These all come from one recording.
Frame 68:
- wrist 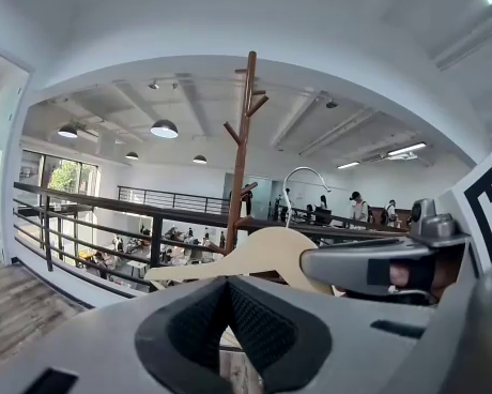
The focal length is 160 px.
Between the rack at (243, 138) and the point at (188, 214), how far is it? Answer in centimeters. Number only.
70.9
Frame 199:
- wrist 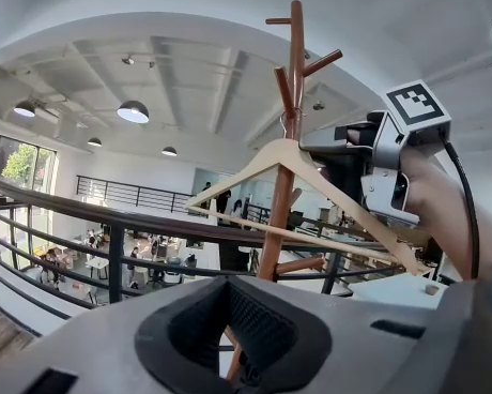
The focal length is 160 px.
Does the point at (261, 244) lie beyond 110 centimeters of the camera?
no
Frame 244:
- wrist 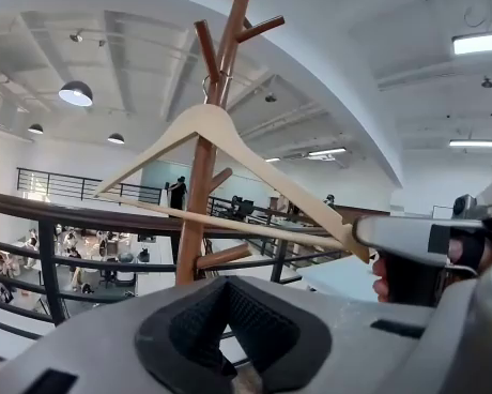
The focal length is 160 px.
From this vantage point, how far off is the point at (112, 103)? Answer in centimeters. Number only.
340.4
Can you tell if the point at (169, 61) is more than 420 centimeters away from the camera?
no
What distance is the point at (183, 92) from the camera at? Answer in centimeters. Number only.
367.8
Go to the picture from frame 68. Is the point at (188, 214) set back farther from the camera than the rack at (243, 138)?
yes
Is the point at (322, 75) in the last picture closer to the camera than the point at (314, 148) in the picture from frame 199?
no
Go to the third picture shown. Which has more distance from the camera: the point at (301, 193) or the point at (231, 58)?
point at (231, 58)
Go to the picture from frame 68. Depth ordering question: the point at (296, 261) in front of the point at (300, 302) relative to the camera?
no
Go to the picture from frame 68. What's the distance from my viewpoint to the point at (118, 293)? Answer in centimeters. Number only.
99.4
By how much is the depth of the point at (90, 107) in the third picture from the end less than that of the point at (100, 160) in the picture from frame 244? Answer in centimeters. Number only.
123.3
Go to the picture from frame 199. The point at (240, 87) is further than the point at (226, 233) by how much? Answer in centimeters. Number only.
259.1
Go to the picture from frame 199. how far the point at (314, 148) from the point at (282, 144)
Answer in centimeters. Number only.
6.2
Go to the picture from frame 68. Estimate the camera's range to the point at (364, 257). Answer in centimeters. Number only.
10.1
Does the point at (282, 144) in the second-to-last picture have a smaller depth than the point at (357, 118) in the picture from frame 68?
yes
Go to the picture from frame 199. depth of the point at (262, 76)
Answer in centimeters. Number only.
297.4
